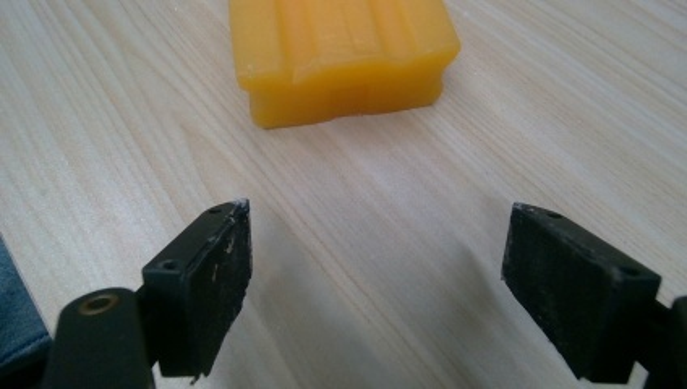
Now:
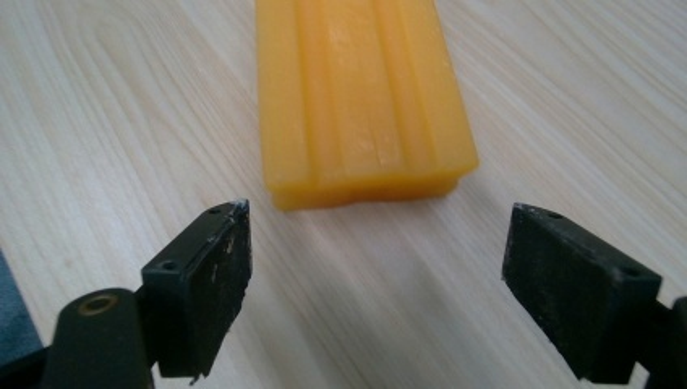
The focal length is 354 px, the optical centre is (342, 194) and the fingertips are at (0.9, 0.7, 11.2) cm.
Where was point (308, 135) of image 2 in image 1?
[279, 15]
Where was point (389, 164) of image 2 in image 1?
[365, 48]
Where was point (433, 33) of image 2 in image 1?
out of view
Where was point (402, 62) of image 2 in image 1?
out of view
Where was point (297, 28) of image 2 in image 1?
out of view
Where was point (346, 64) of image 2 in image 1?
out of view
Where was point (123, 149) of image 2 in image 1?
[100, 84]
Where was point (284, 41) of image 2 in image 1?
out of view
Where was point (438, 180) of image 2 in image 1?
[420, 71]
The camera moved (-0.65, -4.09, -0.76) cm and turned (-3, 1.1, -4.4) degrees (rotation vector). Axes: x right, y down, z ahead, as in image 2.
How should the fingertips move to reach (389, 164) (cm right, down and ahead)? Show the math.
Match in image 1: (365, 48)
Lens distortion: small
Corrected for the turn = (365, 48) rotated by (3, -1.1, 4.4) degrees = (371, 28)
Parallax in y = 28 − 164 = -136 px
Pixels from centre = 28 − 194 = -166 px
Depth = (focal length × move down − pixels from centre × move ahead) ÷ parallax = (354 × (-4.09) − (-166) × (-0.76)) ÷ (-136) = (-1447.86 − 126.16) ÷ (-136) = -1574.02 ÷ (-136) = 11.6 cm
Right of the camera = (x − centre x) × depth ÷ focal length = (389 − 342) × 11.6 ÷ 354 = 1.5 cm
Down from the camera = (y − centre y) × depth ÷ focal length = (164 − 194) × 11.6 ÷ 354 = -1.0 cm
Offset = (right, down, depth) − fingertips = (1.5, -1.0, 11.6) − (0.9, 0.7, 11.2) = (0.6, -1.7, 0.4) cm
Is that point where the fingertips would close? maybe
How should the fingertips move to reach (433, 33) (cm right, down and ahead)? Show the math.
Match in image 1: out of view, so can't triangulate
Depth by eye ≈ 13.8 cm
Right of the camera = (x − centre x) × depth ÷ focal length = (433 − 342) × 13.8 ÷ 354 = 3.5 cm
Down from the camera = (y − centre y) × depth ÷ focal length = (33 − 194) × 13.8 ÷ 354 = -6.3 cm
Offset = (right, down, depth) − fingertips = (3.5, -6.3, 13.8) − (0.9, 0.7, 11.2) = (2.6, -7.0, 2.6) cm
Is that point where the fingertips would close? no
